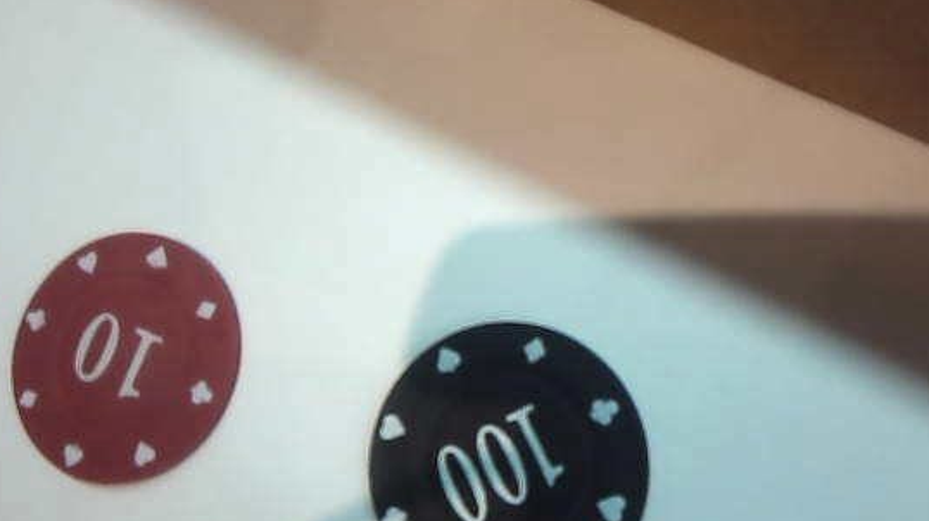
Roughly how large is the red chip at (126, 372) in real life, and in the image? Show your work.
Actual size ≈ 3.9 cm
Opposite edges: (126, 233), (126, 483)
Size in the image = 483 - 233 = 250 px
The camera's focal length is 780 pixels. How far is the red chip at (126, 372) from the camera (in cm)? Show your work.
Distance from the camera = focal length · actual size / size in the image = 780 · 3.9 / 250 = 12.2 cm
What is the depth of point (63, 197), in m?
0.130
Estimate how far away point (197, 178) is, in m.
0.125
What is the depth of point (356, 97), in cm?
12.1
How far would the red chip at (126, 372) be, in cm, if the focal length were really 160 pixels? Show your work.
Distance from the camera = focal length · actual size / size in the image = 160 · 3.9 / 250 = 2.5 cm
